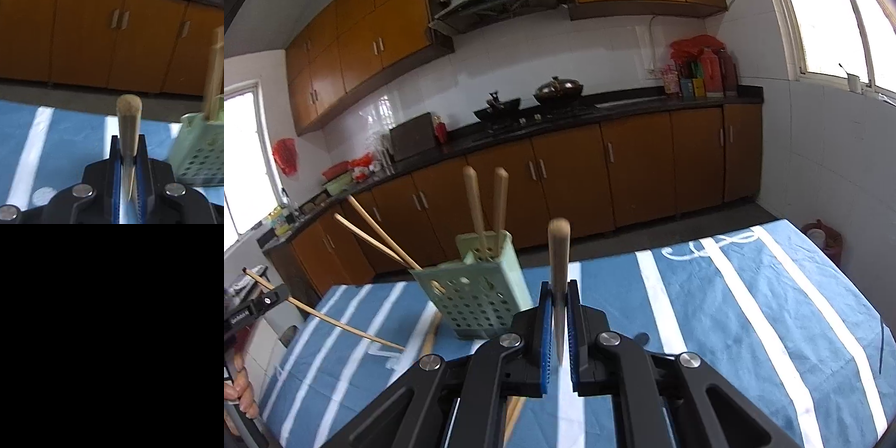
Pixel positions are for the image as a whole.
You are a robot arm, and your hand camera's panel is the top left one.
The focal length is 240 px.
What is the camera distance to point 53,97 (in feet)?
5.009

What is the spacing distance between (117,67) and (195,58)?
519 mm

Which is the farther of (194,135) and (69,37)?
(69,37)

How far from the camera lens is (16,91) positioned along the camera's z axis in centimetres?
150.5

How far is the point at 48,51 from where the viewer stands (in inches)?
55.66

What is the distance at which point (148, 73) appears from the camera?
157.4cm

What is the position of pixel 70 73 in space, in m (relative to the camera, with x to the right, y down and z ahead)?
(-0.264, -0.244, 1.523)

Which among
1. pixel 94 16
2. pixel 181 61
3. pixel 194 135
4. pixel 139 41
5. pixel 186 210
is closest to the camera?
pixel 186 210

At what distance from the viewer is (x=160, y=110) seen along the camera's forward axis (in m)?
1.616

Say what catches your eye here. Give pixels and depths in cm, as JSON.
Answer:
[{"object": "green perforated utensil holder", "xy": [216, 142], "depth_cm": 30.5}]

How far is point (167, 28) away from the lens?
1.375 m

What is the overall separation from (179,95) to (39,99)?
1.019 metres

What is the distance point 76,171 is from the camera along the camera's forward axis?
1.190 ft

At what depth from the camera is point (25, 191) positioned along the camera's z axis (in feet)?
1.035

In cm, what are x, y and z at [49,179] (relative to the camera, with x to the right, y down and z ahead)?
(-9.2, 10.0, 34.2)

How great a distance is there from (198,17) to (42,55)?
98.6cm

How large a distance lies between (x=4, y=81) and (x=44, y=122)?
1313mm

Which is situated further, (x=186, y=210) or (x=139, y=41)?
(x=139, y=41)
